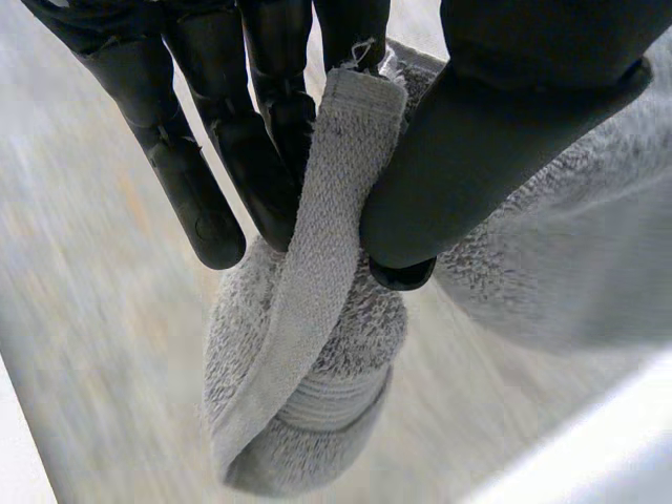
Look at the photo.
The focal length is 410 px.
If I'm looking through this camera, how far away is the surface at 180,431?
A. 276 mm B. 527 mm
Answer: B. 527 mm
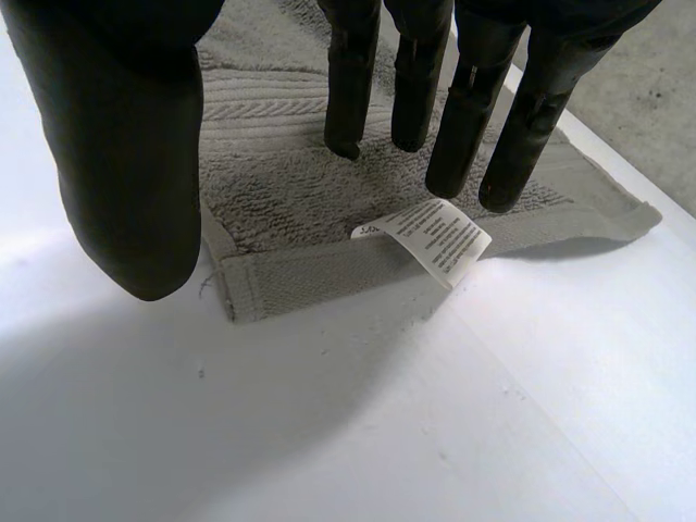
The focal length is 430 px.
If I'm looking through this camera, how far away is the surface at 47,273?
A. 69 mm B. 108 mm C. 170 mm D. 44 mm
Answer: B. 108 mm
